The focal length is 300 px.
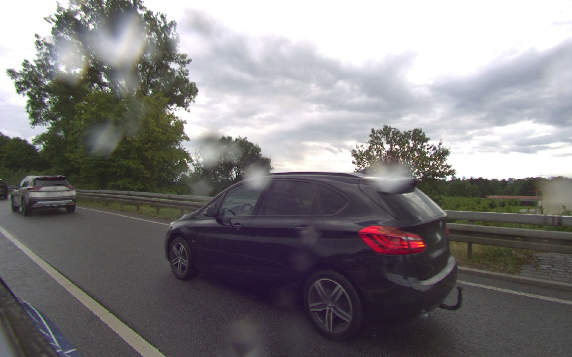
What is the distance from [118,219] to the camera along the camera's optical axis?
448 inches

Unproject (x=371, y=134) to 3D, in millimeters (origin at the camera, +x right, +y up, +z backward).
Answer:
(9073, 4208, -29886)

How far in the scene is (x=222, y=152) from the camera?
4014 centimetres

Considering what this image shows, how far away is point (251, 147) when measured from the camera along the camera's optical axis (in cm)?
4115

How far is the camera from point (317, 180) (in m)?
3.10

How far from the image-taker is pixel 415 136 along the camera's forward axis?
81.9ft

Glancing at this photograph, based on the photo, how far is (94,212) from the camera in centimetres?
1387

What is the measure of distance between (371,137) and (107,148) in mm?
22730

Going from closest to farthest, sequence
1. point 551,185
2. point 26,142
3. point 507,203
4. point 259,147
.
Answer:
point 507,203
point 259,147
point 551,185
point 26,142

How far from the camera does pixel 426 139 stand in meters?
24.5

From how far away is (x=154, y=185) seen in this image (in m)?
24.2

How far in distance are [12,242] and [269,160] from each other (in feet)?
114

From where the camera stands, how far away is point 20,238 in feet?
26.2

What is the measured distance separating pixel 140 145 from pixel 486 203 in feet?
76.4

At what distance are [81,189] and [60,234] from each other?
461 cm

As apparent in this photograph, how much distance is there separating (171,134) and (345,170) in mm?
23005

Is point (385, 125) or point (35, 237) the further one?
point (385, 125)

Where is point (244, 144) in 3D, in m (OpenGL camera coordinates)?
(-5.07, 4.31, -40.13)

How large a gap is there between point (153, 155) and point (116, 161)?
18.4 ft

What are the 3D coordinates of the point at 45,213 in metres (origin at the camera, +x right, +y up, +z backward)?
(-9.02, -1.33, -11.33)

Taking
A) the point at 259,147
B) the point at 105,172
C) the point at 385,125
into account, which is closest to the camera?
the point at 105,172

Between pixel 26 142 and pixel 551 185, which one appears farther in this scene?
pixel 26 142

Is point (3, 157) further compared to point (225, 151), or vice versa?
point (3, 157)
